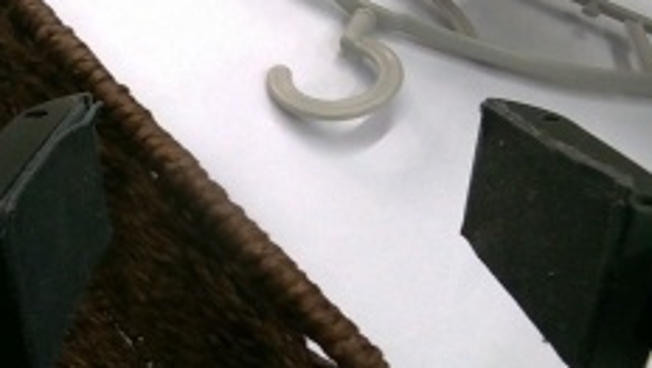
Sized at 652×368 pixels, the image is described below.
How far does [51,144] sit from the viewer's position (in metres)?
0.085

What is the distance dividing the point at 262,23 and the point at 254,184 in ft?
0.342

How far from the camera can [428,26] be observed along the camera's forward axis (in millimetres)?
342

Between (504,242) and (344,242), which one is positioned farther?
(344,242)

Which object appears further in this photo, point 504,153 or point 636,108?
point 636,108

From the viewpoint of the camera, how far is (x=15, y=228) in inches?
2.86

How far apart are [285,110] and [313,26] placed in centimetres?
6.5

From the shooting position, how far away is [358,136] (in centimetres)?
29.7

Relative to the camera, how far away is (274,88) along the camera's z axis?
294mm

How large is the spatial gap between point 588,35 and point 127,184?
0.340m

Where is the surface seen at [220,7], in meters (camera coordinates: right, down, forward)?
(-0.057, -0.095, 0.324)

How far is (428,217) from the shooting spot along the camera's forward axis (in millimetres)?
280

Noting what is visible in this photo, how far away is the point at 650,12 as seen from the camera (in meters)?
0.425

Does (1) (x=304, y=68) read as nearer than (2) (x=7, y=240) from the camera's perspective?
No

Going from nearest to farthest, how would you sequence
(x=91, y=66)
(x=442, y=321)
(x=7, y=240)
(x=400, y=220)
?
1. (x=7, y=240)
2. (x=91, y=66)
3. (x=442, y=321)
4. (x=400, y=220)

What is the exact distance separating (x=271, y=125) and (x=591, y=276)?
21.3cm

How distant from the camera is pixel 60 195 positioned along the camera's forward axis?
0.086 metres

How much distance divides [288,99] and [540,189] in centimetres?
20.3

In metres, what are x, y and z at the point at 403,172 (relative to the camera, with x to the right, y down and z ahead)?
(0.035, -0.005, 0.292)

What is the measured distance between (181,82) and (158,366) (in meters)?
0.140

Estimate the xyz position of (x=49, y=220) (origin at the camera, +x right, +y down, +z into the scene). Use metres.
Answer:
(-0.039, 0.005, 0.083)

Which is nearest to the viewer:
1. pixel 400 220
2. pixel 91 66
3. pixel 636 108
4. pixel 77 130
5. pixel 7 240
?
pixel 7 240

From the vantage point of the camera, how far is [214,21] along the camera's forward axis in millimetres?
317
